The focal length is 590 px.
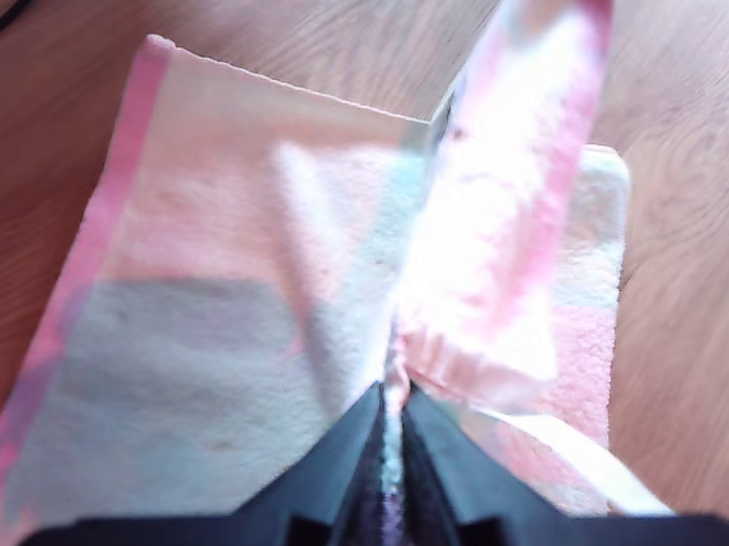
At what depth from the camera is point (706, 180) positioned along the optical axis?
31.9 centimetres

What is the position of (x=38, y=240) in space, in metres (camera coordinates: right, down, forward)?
(-0.142, -0.014, 0.263)

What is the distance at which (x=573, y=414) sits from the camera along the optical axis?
259 mm

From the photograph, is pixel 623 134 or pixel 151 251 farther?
pixel 623 134

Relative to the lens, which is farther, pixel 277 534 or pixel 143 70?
pixel 143 70

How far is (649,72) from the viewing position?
343 mm

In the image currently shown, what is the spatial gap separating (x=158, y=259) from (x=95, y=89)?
9.8 centimetres

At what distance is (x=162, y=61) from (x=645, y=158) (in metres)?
0.26

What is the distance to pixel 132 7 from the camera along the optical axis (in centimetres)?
31.7

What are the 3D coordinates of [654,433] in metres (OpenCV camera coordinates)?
(0.129, 0.072, 0.264)

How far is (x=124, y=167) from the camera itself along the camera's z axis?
0.28m

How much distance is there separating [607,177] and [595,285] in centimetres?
6.2

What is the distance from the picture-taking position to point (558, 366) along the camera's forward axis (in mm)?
264

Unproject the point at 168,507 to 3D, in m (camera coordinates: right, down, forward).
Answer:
(-0.075, 0.090, 0.229)

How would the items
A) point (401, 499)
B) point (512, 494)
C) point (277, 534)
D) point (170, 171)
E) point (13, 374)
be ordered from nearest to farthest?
point (277, 534) < point (512, 494) < point (401, 499) < point (13, 374) < point (170, 171)

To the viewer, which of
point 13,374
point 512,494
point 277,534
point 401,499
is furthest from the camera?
point 13,374

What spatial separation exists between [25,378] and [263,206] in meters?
0.12

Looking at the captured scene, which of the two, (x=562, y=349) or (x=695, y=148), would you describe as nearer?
(x=562, y=349)

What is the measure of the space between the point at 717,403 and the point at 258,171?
0.24 m

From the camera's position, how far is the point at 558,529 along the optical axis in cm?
5.6

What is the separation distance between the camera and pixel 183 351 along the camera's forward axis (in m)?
0.25

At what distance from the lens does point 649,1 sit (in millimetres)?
365

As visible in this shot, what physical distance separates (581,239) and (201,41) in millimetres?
220
